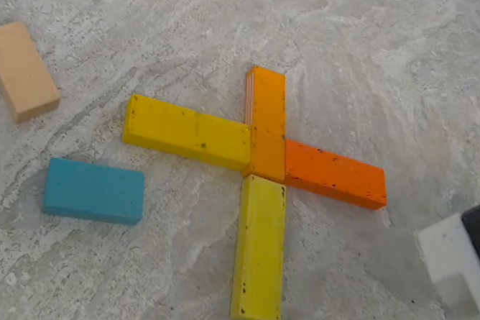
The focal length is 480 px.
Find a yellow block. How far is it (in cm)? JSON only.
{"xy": [167, 127], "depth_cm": 32.4}
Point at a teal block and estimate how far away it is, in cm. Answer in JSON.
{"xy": [99, 193], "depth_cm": 28.8}
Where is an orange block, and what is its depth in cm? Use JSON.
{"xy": [320, 172], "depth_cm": 35.5}
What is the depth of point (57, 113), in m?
0.316
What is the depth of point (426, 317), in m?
0.352
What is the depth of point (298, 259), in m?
0.335
